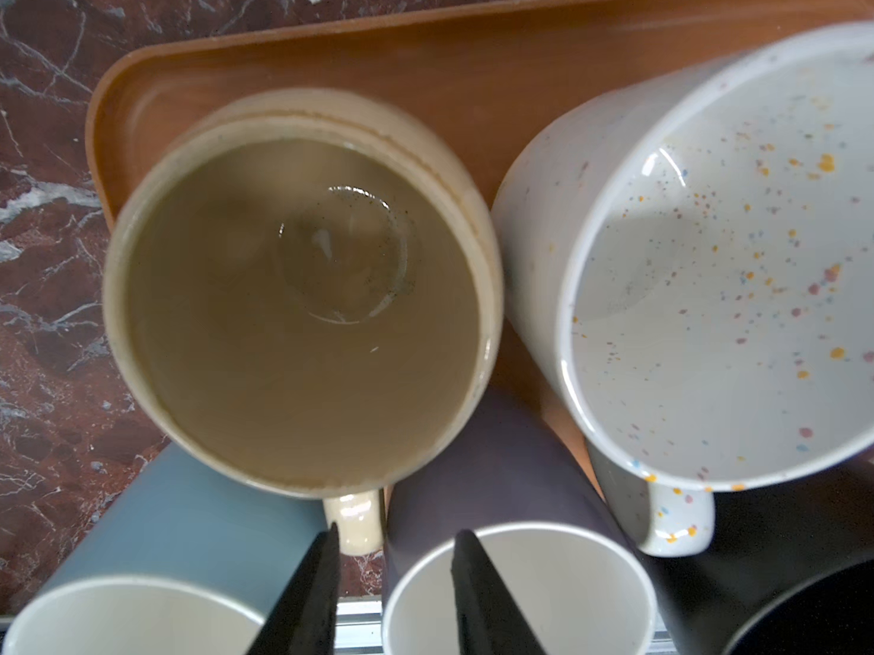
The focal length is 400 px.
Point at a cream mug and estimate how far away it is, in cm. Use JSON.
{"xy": [300, 290], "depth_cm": 16.4}
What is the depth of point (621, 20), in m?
0.141
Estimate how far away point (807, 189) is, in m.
0.106
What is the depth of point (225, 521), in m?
0.113
